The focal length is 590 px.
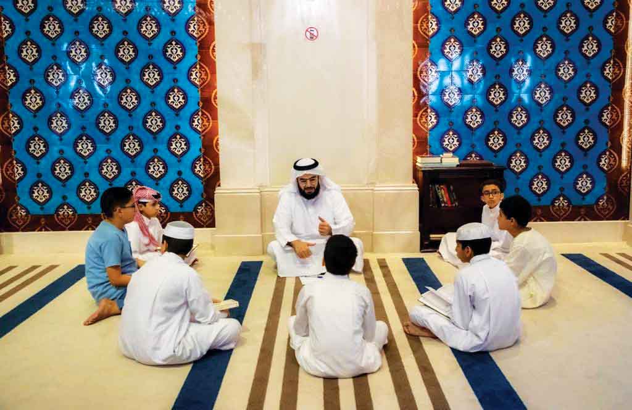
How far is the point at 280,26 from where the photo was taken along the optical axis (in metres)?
5.95

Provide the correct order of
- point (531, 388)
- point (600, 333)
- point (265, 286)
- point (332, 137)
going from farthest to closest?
point (332, 137) → point (265, 286) → point (600, 333) → point (531, 388)

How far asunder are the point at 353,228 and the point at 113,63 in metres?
3.08

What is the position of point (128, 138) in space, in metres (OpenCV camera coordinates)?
(-2.03, -0.73, 6.39)

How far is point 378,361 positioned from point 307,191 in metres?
2.41

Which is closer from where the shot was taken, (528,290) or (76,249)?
(528,290)

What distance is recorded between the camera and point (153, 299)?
3.43 metres

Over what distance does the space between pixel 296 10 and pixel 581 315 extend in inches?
151

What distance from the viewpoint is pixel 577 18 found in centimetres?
622

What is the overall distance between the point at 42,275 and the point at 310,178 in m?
2.74

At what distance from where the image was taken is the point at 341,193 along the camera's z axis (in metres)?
5.90

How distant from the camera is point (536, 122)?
6410mm

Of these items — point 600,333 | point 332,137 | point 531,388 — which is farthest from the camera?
point 332,137

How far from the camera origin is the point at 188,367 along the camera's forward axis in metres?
3.61

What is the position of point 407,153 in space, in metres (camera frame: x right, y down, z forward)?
(0.95, -0.53, 6.12)

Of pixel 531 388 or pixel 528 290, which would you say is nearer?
pixel 531 388

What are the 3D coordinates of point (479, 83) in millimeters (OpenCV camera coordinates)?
(1760, -1309, 6336)

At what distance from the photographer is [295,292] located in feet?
16.4

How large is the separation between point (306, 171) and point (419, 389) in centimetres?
265

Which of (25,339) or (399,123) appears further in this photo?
(399,123)

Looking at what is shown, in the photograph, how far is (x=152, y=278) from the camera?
3465 millimetres

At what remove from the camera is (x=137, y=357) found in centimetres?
363

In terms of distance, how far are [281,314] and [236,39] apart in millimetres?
2891
